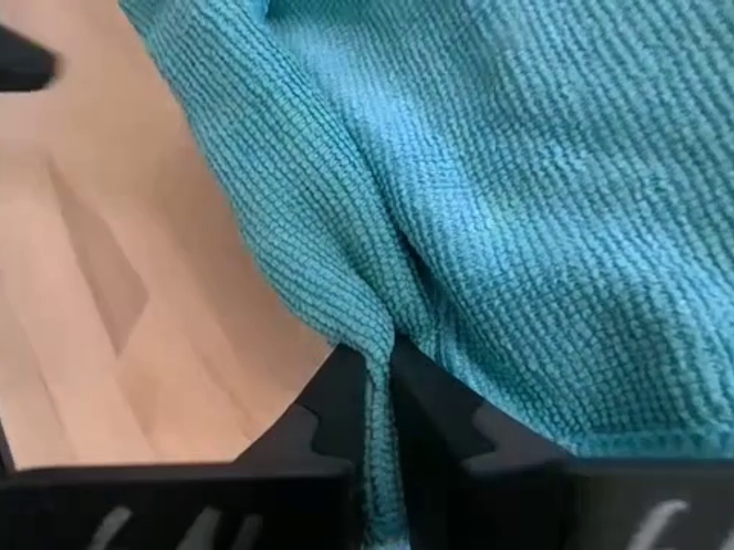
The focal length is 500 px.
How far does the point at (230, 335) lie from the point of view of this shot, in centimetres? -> 12.1 cm
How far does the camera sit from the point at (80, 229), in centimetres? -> 15.6 cm
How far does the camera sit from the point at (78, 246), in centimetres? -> 15.5 cm
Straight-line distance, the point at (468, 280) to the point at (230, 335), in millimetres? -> 60 mm
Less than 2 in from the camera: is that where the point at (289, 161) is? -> no
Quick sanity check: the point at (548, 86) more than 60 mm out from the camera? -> yes
